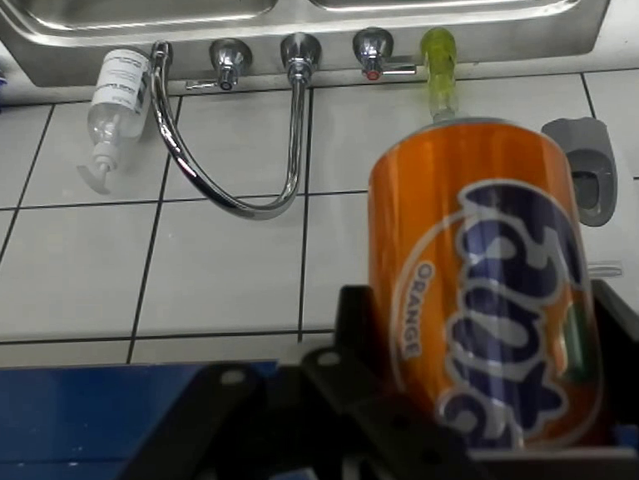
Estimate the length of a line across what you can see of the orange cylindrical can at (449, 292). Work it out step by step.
Actual size: about 5.0 cm
Edges: (374, 304), (586, 273)
Size in pixels = sqrt((586 - 374)^2 + (304 - 273)^2) = 214 px
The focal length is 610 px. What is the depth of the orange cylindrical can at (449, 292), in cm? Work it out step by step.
Depth = focal length * actual size / size in pixels = 610 * 5.0 / 214 = 14.3 cm
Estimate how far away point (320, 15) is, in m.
0.824
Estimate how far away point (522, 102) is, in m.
0.893
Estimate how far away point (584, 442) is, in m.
0.124
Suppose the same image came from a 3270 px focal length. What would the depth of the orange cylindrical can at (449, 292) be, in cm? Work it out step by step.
Depth = focal length * actual size / size in pixels = 3270 * 5.0 / 214 = 76.4 cm
